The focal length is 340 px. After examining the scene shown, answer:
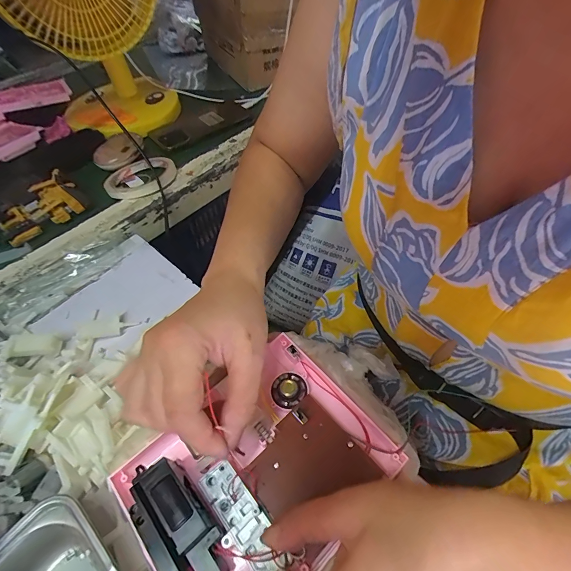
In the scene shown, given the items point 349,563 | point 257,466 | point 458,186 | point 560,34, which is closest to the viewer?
point 560,34

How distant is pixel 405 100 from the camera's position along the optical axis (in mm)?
194

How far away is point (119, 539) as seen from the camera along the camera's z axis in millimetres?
238

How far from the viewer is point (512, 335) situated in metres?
0.190

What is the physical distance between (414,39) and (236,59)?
55.9cm

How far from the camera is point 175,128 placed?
58.7 centimetres

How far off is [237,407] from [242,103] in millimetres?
580

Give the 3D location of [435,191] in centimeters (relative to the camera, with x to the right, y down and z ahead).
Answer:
(8.8, -5.5, 19.7)

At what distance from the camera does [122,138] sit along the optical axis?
1.789ft

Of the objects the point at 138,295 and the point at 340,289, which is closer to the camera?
the point at 138,295

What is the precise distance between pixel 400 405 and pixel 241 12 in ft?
2.072

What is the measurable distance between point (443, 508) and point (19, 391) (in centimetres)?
32.0

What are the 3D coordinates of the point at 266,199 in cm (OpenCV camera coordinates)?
(-1.9, -8.5, 33.1)

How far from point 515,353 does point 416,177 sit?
11.7 centimetres

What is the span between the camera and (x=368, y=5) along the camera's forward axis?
19.9 cm

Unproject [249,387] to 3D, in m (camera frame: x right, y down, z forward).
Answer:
(-0.023, 0.064, 0.213)

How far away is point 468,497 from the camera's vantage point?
0.590 feet

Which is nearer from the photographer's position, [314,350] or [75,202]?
[314,350]

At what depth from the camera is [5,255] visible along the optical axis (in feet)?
1.326

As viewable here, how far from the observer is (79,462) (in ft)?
0.841

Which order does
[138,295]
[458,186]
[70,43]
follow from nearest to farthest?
1. [458,186]
2. [138,295]
3. [70,43]

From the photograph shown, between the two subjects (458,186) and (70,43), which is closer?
(458,186)

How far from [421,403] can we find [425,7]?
30.1 centimetres
